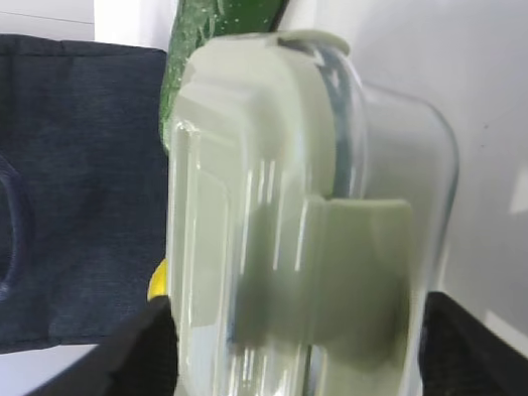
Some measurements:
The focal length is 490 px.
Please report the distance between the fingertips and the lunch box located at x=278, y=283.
Approximately 1.7 cm.
